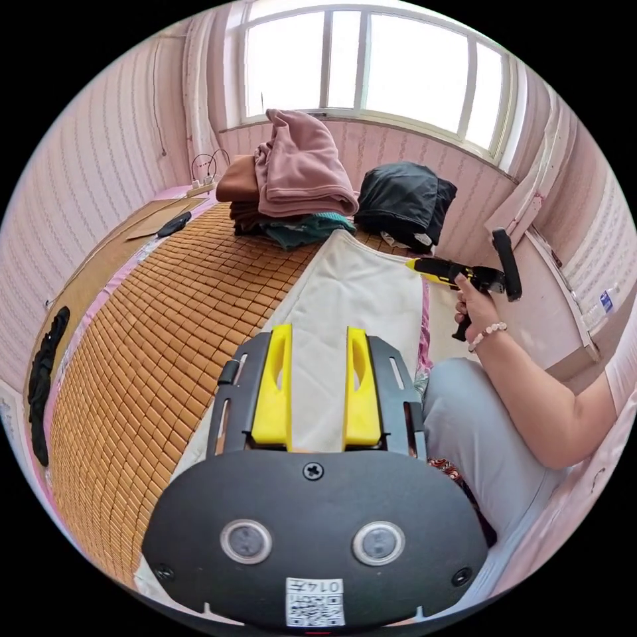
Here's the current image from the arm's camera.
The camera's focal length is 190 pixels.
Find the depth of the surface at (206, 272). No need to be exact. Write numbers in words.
five hundred twenty-three millimetres
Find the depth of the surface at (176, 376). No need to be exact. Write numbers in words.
three hundred forty-five millimetres
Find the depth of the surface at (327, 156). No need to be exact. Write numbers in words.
four hundred forty-five millimetres
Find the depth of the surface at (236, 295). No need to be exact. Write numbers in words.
four hundred seventy millimetres
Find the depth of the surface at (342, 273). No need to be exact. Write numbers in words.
four hundred ninety-five millimetres
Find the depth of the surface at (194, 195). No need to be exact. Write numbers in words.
one thousand four millimetres
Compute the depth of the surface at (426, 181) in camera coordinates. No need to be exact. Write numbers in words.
five hundred thirty-one millimetres
